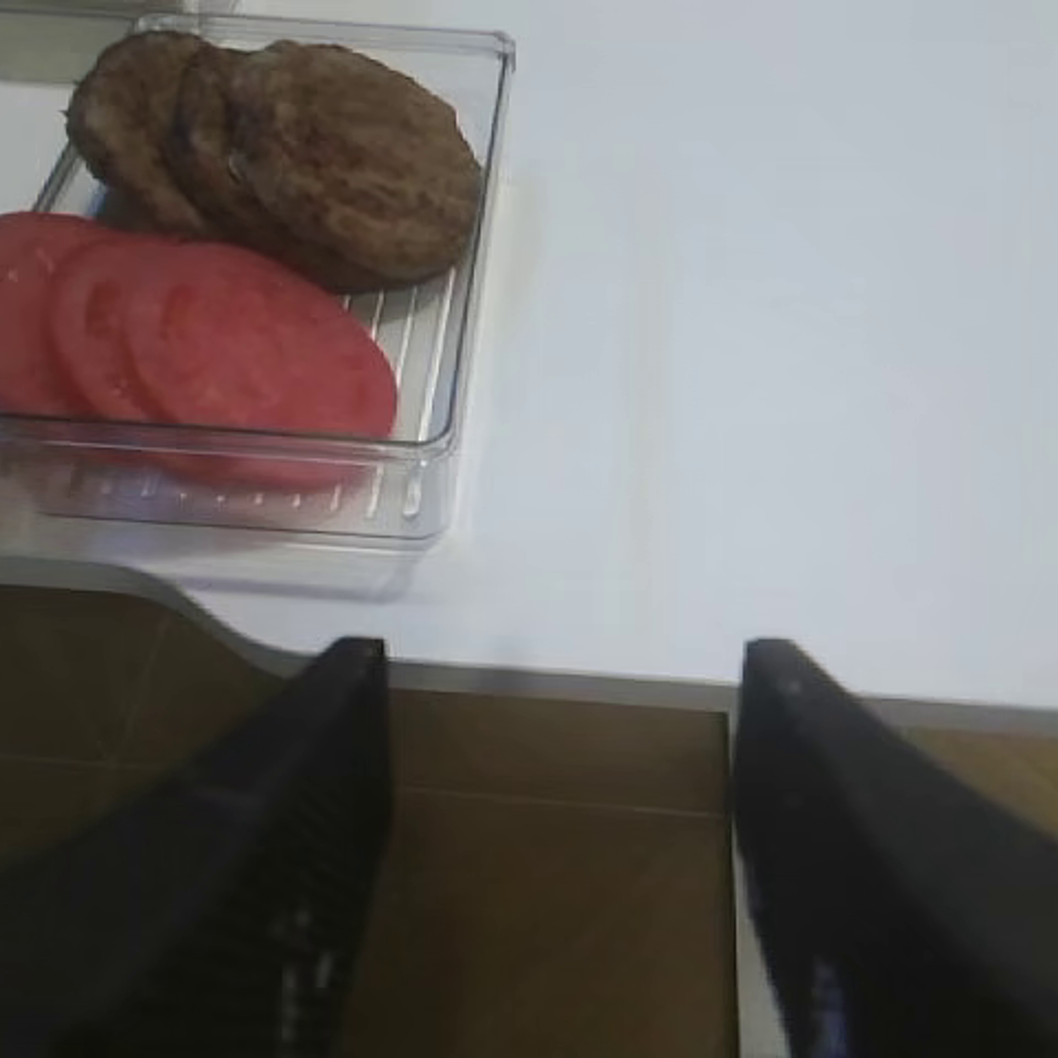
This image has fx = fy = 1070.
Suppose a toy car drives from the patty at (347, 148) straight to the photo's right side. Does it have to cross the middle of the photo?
Yes.
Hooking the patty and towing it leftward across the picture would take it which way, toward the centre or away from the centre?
Away from the centre.
